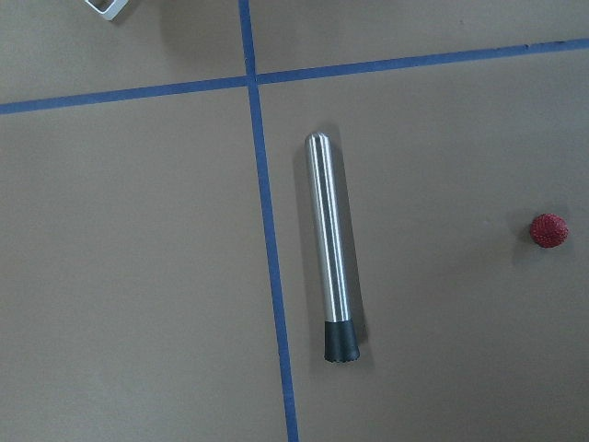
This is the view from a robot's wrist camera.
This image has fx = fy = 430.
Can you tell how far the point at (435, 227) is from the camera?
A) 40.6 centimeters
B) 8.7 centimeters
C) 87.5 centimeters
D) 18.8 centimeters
A
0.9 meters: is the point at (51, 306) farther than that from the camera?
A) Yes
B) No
B
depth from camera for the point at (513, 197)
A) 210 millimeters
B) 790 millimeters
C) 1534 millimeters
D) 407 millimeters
D
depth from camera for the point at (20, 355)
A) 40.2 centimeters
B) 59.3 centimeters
A
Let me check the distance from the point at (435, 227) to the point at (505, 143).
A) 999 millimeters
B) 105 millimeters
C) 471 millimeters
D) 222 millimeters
B
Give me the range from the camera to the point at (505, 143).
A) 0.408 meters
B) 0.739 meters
A
